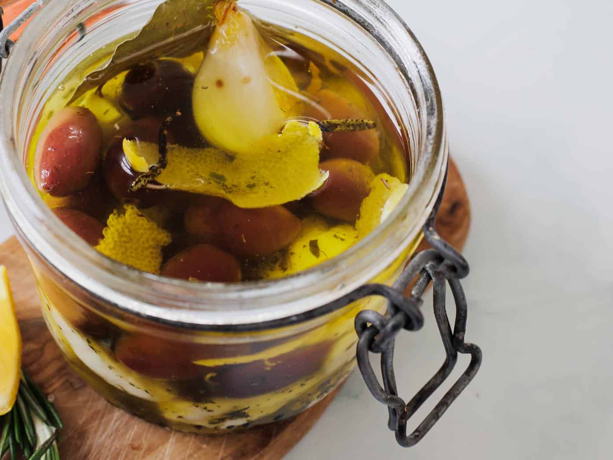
Query: How far from the camera would you say the rosemary sprig seen at (x=345, y=125) is? Report lengths in centimeters. Answer in JSON.
Result: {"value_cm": 27.8}
Query: Tell me how far into the scene the metal wire bail clasp seen at (x=412, y=319) sits, measured from the camera. Report lengths in centimeters. Answer in JSON.
Result: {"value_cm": 23.1}
Query: please estimate depth for the kalamata olive seen at (x=268, y=372)
Report lengths in centimeters. Answer in JSON.
Result: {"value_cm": 25.5}
